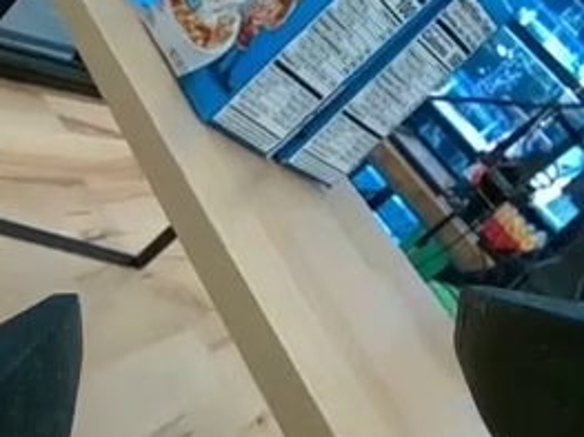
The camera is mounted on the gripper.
Query: Tell me how far into the scene point 411,89 sits, measured from the camera. Use inches.
Result: Depth: 12.2in.
Query: depth from camera for point 27,52
Use inches.
Result: 20.8in or so.
Query: What's the depth of point 156,154 in this frame, in inches?
Result: Around 8.7in.
Query: Along the viewing direction, how far away is point 405,420, in inches?
Result: It's 8.5in away.
